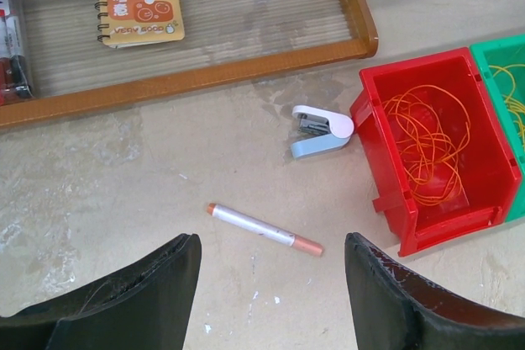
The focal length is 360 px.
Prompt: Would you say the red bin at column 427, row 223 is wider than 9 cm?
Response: yep

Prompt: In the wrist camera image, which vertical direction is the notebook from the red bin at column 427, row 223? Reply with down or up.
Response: up

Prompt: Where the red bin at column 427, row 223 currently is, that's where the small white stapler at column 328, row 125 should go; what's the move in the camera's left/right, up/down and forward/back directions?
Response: 9.9 cm right; 10.1 cm down; 1.6 cm back

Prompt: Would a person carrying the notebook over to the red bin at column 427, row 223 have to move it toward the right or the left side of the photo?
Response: right

